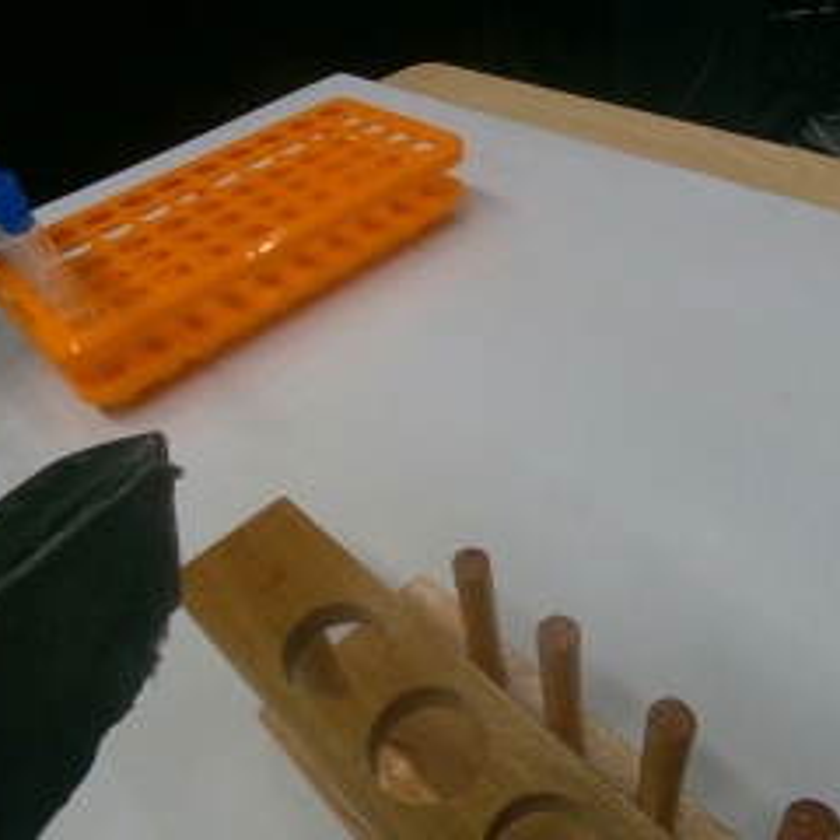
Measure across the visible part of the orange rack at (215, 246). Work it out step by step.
Physical size ≈ 23.9 cm
Opposite edges: (32, 341), (455, 140)
Size in pixels = √((455 − 32)² + (341 − 140)²) = 468 px
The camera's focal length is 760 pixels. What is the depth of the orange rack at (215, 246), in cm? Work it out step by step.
Distance from the camera = focal length × physical size ÷ size in pixels = 760 × 23.9 ÷ 468 = 38.8 cm
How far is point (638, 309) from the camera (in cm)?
36.9
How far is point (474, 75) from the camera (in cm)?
67.2
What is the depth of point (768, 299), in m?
0.362
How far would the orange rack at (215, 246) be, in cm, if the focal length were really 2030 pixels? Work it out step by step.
Distance from the camera = focal length × physical size ÷ size in pixels = 2030 × 23.9 ÷ 468 = 103.7 cm
